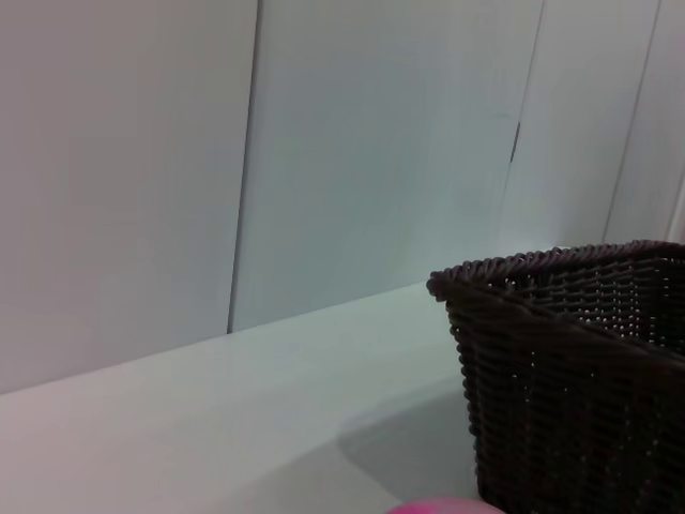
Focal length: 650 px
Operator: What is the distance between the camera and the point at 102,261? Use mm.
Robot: Approximately 457 mm.
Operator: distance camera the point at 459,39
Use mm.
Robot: Roughly 643 mm from the viewpoint.
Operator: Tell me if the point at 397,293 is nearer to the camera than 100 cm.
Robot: Yes.
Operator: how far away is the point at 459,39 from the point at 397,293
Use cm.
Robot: About 27.6 cm apart.
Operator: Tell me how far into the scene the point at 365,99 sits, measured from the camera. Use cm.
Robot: Roughly 58.1 cm.
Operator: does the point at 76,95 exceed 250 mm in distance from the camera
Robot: Yes.
